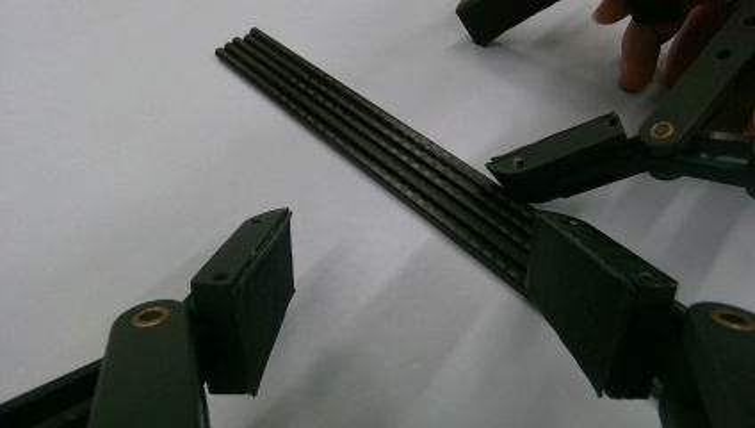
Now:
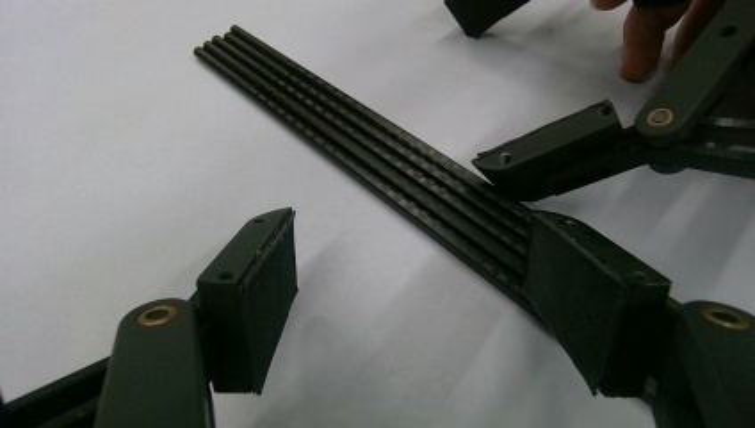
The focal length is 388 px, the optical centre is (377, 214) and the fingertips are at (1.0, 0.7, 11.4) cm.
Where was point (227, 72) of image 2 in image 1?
[247, 73]
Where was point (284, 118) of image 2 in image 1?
[305, 119]
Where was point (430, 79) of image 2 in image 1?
[441, 85]
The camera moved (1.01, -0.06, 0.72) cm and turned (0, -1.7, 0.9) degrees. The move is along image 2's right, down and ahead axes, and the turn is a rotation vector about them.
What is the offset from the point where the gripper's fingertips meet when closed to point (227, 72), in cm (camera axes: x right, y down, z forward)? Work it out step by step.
In image 1: (247, 73)
Lens distortion: small
Corrected for the turn = (247, 73) rotated by (0, 1.7, -0.9) degrees = (258, 76)
Disparity in x = 258 - 227 = 31 px
Pixels from centre = 258 - 377 = -119 px
Depth = (focal length × move right - pixels from centre × move ahead) / disparity = (388 × 1.01 - (-119) × 0.72) / 31 = (391.88 - (-85.68)) / 31 = 477.56 / 31 = 15.4 cm
Right of the camera = (x - centre x) × depth / focal length = (227 - 377) × 15.4 / 388 = -6.0 cm
Down from the camera = (y - centre y) × depth / focal length = (72 - 214) × 15.4 / 388 = -5.6 cm
Offset = (right, down, depth) - fingertips = (-6.0, -5.6, 15.4) - (1.0, 0.7, 11.4) = (-7.0, -6.3, 4.0) cm
Would the fingertips close on that exact spot? no
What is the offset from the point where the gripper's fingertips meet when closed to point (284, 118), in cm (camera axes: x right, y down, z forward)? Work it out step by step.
In image 1: (305, 119)
Lens distortion: small
Corrected for the turn = (305, 119) rotated by (0, 1.7, -0.9) degrees = (315, 121)
Disparity in x = 315 - 284 = 31 px
Pixels from centre = 315 - 377 = -62 px
Depth = (focal length × move right - pixels from centre × move ahead) / disparity = (388 × 1.01 - (-62) × 0.72) / 31 = (391.88 - (-44.64)) / 31 = 436.52 / 31 = 14.1 cm
Right of the camera = (x - centre x) × depth / focal length = (284 - 377) × 14.1 / 388 = -3.4 cm
Down from the camera = (y - centre y) × depth / focal length = (118 - 214) × 14.1 / 388 = -3.5 cm
Offset = (right, down, depth) - fingertips = (-3.4, -3.5, 14.1) - (1.0, 0.7, 11.4) = (-4.4, -4.2, 2.7) cm
Would the fingertips close on that exact spot? no
